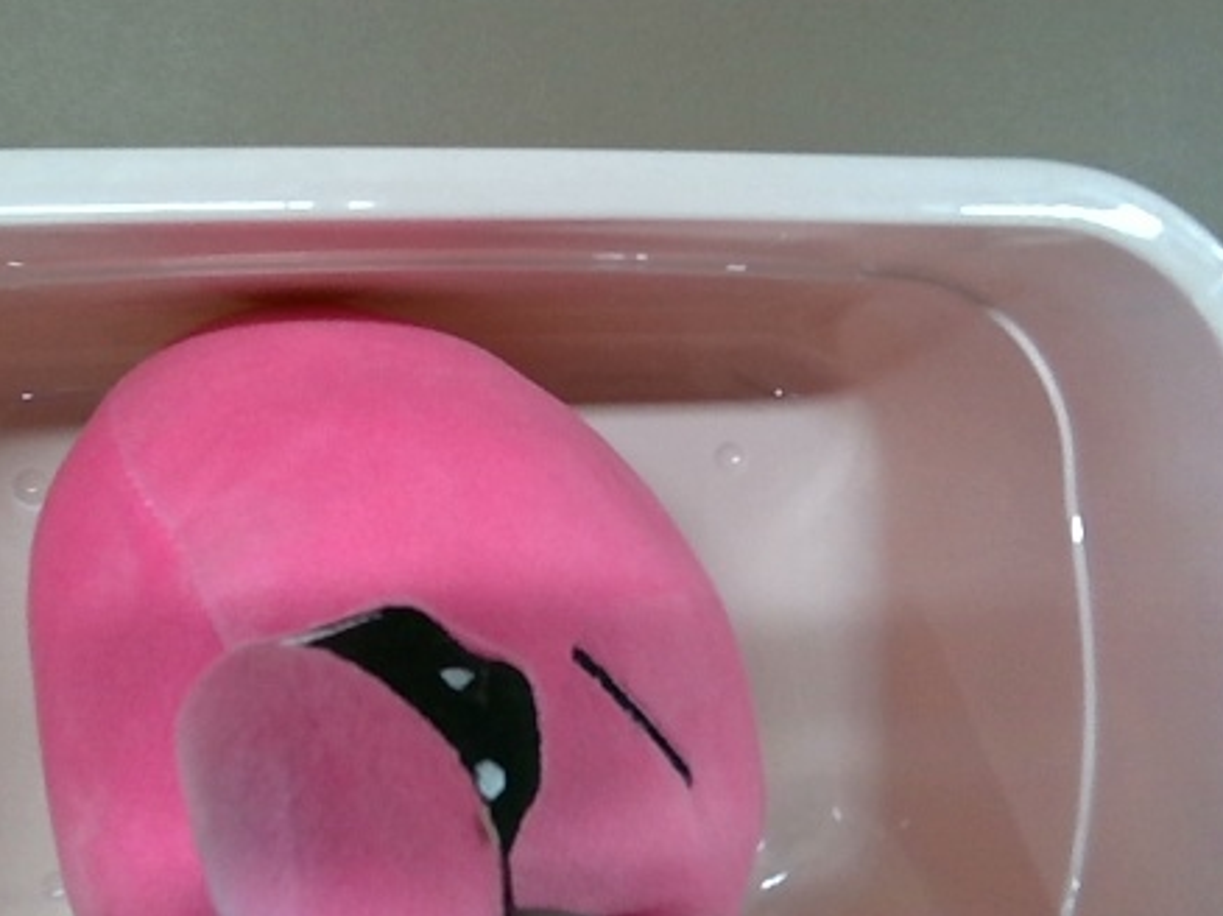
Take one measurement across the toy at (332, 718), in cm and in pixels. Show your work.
Real size: about 12.5 cm
Opposite edges: (63, 868), (674, 530)
Size in pixels = sqrt((674 - 63)^2 + (868 - 530)^2) = 698 px
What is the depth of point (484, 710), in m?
0.154
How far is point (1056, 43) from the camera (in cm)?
35.2
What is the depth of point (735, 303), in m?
0.281
